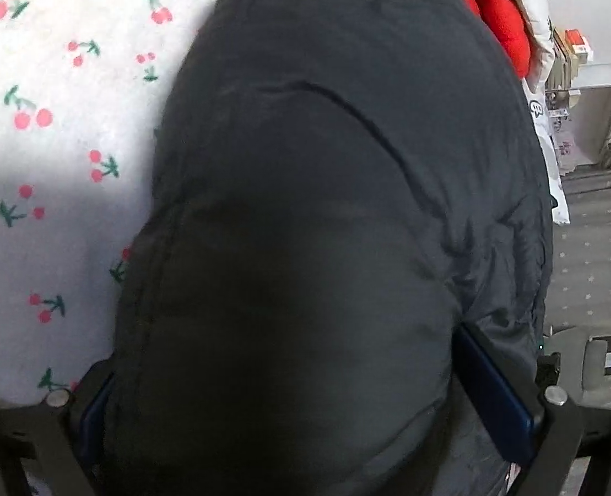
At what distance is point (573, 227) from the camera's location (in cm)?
181.0

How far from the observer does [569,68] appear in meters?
0.922

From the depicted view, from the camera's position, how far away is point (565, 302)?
67.99 inches

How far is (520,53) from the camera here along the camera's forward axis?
693 mm

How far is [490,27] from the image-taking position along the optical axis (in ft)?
2.182

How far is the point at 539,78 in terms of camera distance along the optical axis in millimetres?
761

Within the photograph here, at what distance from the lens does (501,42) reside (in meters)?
0.681

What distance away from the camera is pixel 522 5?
58.3 cm
